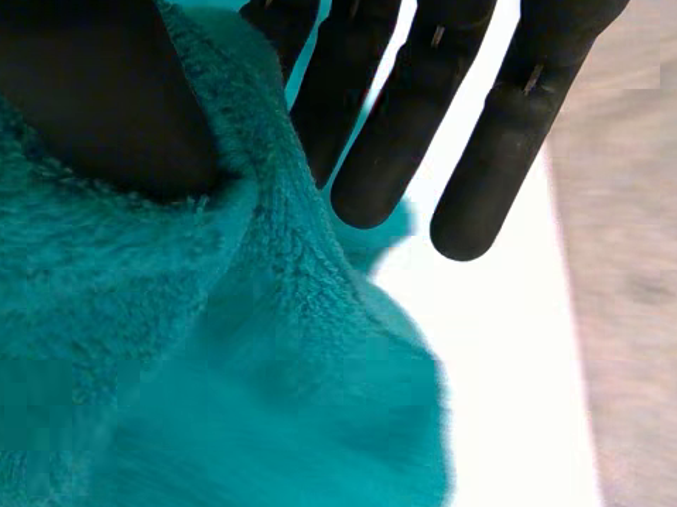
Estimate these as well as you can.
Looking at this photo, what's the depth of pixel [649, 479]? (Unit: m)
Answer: 0.504 m
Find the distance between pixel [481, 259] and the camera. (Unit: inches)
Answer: 17.1 in
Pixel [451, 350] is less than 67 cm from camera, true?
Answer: yes
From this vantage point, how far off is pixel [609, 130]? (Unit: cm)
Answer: 54.8 cm
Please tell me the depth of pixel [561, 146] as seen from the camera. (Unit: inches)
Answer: 22.7 in
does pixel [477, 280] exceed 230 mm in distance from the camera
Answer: yes
